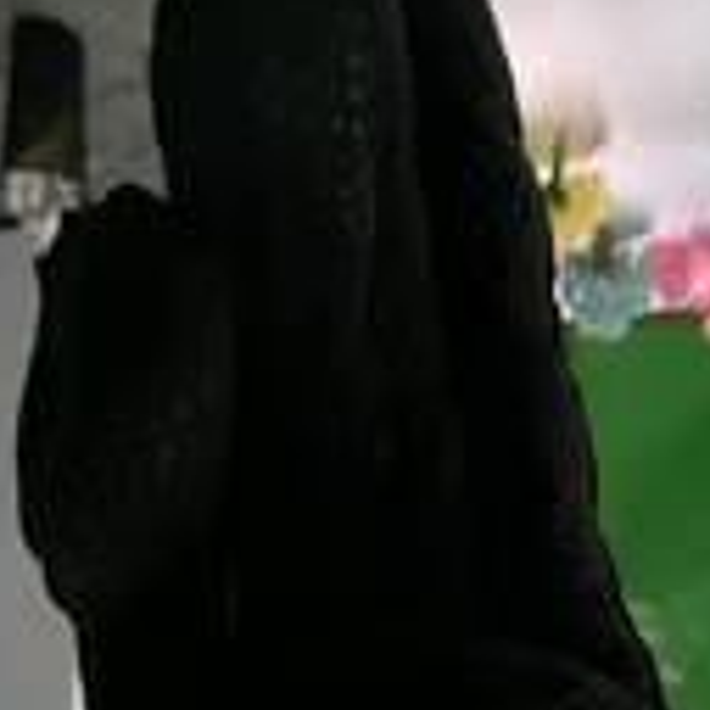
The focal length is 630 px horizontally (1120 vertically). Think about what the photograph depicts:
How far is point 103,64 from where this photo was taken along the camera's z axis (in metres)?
2.119

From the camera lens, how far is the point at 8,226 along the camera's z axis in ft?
9.667

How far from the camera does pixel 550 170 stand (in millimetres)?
232

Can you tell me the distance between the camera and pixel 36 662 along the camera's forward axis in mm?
2747

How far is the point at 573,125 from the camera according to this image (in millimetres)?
227

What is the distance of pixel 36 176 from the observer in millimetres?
1808

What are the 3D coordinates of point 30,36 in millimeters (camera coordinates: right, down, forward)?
(-983, -547, 1934)

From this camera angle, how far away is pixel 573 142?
0.234 metres

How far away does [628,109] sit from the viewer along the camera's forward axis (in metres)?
0.218

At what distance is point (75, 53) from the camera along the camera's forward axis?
199.6cm
